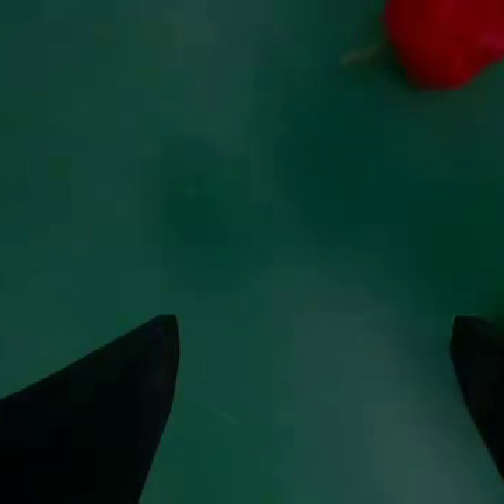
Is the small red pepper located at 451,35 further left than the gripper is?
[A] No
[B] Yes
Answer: A
